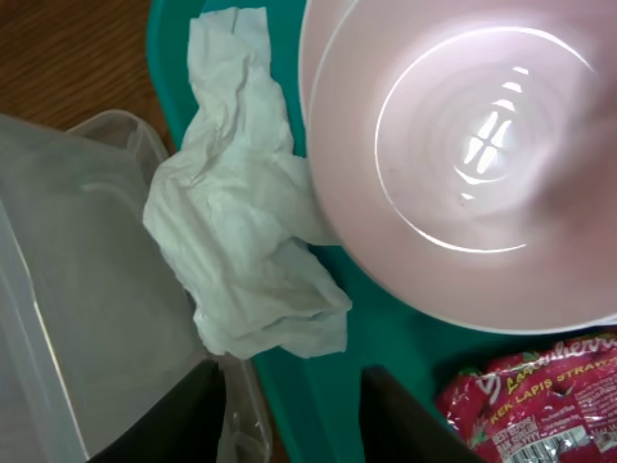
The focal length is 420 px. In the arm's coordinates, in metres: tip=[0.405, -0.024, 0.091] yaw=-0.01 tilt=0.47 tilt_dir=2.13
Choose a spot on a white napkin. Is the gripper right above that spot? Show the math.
White napkin: pixel (230, 214)
Going straight down, the gripper lands at: (340, 305)
Offset right in the picture ≈ -0.042 m
Offset up in the picture ≈ 0.036 m
Picture right, in the arm's axes = (cos(yaw), sin(yaw)) = (cos(-0.01), sin(-0.01)) = (1.000, -0.010)
Picture up, in the arm's axes = (-sin(yaw), cos(yaw)) = (0.010, 1.000)
Move = offset right × picture right + offset up × picture up = -0.042 × (1.000, -0.010) + 0.036 × (0.010, 1.000) = (-0.042, 0.036) m
New position = tip + move = (0.405, -0.024) + (-0.042, 0.036) = (0.363, 0.012) m
Length of the move = √((-0.042)² + 0.036²) = 0.055 m
Lined up (within 0.02 m)? 0.055 ≥ 0.02, so no
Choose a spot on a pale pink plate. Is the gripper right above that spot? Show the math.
Pale pink plate: pixel (490, 102)
Going straight down, the gripper lands at: (340, 305)
Offset right in the picture ≈ 0.054 m
Offset up in the picture ≈ 0.080 m
Picture right, in the arm's axes = (cos(yaw), sin(yaw)) = (cos(-0.01), sin(-0.01)) = (1.000, -0.010)
Picture up, in the arm's axes = (-sin(yaw), cos(yaw)) = (0.010, 1.000)
Move = offset right × picture right + offset up × picture up = 0.054 × (1.000, -0.010) + 0.080 × (0.010, 1.000) = (0.055, 0.079) m
New position = tip + move = (0.405, -0.024) + (0.055, 0.079) = (0.460, 0.055) m
Length of the move = √(0.055² + 0.079²) = 0.096 m
Lined up (within 0.02 m)? 0.096 ≥ 0.02, so no
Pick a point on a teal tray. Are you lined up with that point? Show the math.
Teal tray: pixel (404, 341)
Going straight down, the gripper lands at: (340, 305)
Offset right in the picture ≈ 0.025 m
Offset up in the picture ≈ -0.018 m
Picture right, in the arm's axes = (cos(yaw), sin(yaw)) = (cos(-0.01), sin(-0.01)) = (1.000, -0.010)
Picture up, in the arm's axes = (-sin(yaw), cos(yaw)) = (0.010, 1.000)
Move = offset right × picture right + offset up × picture up = 0.025 × (1.000, -0.010) + (-0.018) × (0.010, 1.000) = (0.025, -0.018) m
New position = tip + move = (0.405, -0.024) + (0.025, -0.018) = (0.430, -0.042) m
Length of the move = √(0.025² + (-0.018)²) = 0.031 m
Lined up (within 0.02 m)? 0.031 ≥ 0.02, so no
